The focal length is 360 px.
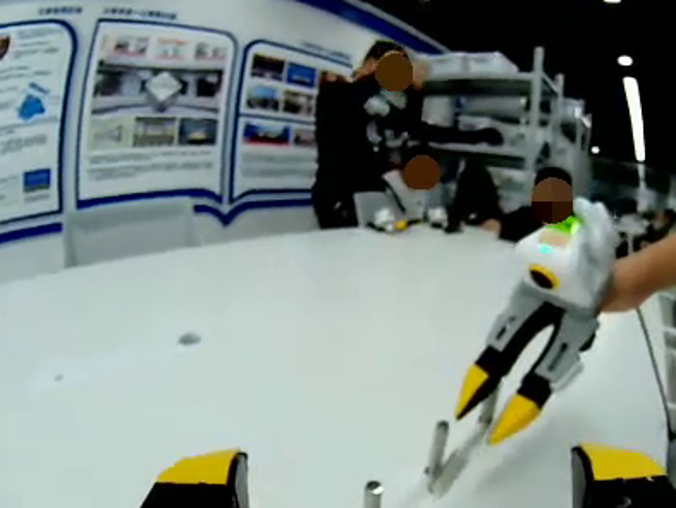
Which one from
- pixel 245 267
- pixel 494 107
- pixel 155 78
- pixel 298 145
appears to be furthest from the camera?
pixel 494 107

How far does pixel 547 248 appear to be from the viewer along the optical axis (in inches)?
9.04

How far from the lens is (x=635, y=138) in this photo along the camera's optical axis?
3.651 meters

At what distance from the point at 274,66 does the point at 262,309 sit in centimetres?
216.4

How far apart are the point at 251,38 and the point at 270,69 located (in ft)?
0.881

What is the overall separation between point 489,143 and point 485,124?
0.201 meters

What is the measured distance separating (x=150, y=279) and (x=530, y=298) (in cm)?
76.1

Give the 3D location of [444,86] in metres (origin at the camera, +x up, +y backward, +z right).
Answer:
(1.401, -2.708, 0.825)

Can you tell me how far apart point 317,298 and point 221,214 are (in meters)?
1.799

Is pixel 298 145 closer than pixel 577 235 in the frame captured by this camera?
No

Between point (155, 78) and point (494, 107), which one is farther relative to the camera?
point (494, 107)

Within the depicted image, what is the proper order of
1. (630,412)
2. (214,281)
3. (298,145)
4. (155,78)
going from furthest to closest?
1. (298,145)
2. (155,78)
3. (214,281)
4. (630,412)

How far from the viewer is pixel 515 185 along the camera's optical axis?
228.2cm

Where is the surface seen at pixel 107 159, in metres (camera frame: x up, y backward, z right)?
(0.540, -1.702, -1.310)

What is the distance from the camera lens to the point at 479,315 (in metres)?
0.633

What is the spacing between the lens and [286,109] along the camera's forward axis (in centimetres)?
242.6

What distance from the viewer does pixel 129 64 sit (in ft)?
5.339

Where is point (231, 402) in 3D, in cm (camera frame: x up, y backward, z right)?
(-15.8, -36.8, -12.3)

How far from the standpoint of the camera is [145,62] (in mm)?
1686

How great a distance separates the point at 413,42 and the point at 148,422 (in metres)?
3.652

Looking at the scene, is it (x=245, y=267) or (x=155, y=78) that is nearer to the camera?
(x=245, y=267)

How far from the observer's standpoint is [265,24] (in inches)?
83.03

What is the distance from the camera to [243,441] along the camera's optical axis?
1.009 ft
